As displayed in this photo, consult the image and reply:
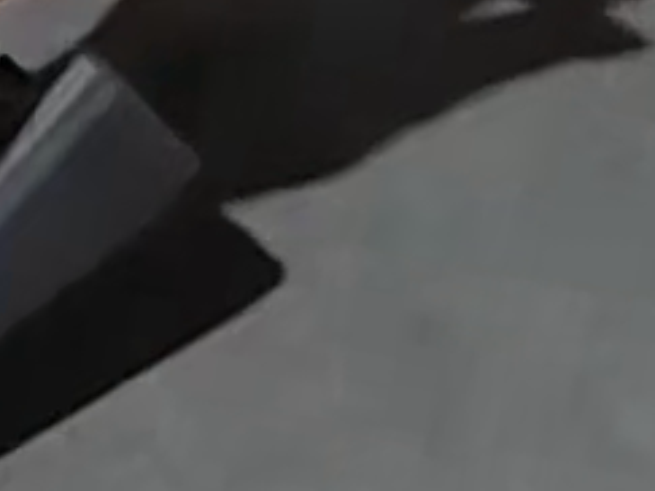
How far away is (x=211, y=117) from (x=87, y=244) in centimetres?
7.8

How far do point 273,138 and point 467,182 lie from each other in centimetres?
4.0

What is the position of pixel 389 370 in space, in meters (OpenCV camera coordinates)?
(0.011, 0.023, 0.309)

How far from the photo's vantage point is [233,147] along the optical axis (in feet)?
1.11

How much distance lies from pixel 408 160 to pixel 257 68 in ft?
0.12

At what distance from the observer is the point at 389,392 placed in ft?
1.00

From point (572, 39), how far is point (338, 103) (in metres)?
0.06

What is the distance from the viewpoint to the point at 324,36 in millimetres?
360

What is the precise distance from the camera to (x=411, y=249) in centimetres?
32.8

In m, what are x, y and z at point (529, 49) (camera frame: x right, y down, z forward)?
(0.044, -0.043, 0.369)

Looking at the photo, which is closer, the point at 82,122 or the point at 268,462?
the point at 82,122

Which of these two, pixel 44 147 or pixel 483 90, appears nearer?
pixel 44 147

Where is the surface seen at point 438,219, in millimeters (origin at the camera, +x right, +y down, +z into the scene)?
(22, -5, 334)

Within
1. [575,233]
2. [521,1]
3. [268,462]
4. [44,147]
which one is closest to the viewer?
[44,147]

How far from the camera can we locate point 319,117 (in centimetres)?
34.7

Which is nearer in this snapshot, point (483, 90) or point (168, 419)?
point (168, 419)

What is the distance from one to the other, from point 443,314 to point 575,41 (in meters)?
0.09

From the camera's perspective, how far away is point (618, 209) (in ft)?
1.13

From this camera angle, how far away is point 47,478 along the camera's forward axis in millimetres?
287

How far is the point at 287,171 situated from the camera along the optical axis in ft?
1.11

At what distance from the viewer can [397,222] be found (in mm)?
332

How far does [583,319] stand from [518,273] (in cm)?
1.5

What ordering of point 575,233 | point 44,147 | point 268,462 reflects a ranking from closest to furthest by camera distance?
point 44,147, point 268,462, point 575,233
